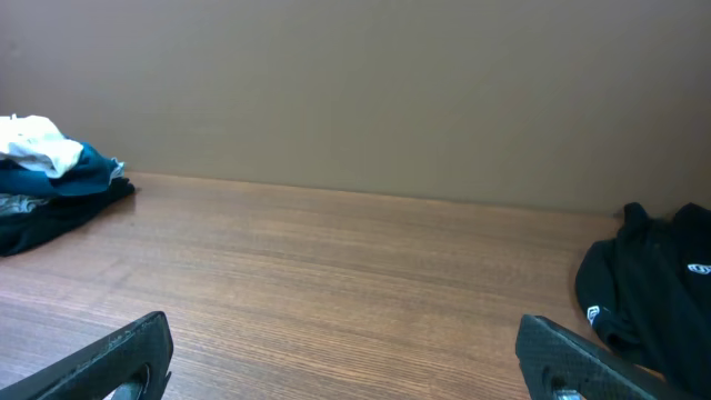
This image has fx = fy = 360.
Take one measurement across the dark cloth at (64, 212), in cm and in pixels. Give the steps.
True span: about 5.2 cm
Endpoints: (59, 198), (70, 230)
Apparent span = sqrt((70 - 59)^2 + (230 - 198)^2) = 34 px
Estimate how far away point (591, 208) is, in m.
0.57
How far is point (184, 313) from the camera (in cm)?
37.5
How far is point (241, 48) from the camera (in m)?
0.60
